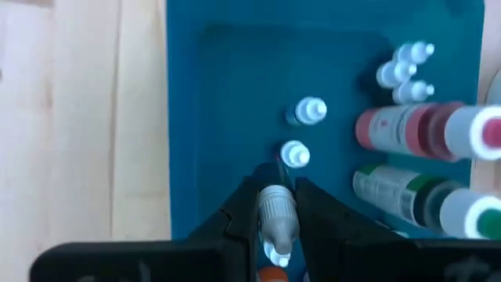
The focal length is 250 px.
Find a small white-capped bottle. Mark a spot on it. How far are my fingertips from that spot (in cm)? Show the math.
Where the fingertips would meet: at (275, 185), depth ≈ 10.9 cm
Small white-capped bottle: at (395, 71), depth ≈ 17.8 cm
Forward = object depth − fingertip depth = 17.8 − 10.9 = 6.9 cm
Right of the fingertips ≈ 9.2 cm
Down from the fingertips ≈ -6.9 cm
Total distance = √(forward² + right² + down²) = √(6.9² + 9.2² + (-6.9)²) = 13.4 cm
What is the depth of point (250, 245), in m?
0.067
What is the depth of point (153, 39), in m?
0.188
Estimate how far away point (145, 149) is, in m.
0.192
